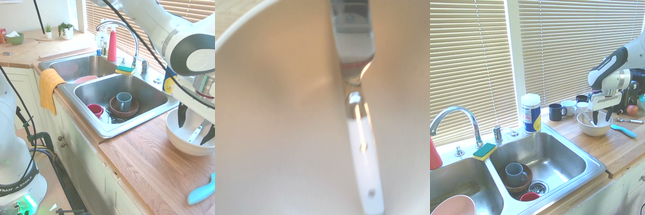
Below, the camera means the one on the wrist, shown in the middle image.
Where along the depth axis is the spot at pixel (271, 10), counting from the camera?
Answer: 14.5 cm
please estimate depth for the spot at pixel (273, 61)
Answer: 17.6 cm
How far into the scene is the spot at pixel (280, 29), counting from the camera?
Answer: 15.9 cm
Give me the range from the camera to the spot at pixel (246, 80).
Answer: 17.2 cm
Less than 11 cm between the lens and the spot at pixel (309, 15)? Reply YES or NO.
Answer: NO
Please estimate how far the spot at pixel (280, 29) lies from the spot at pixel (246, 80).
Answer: 3.9 cm
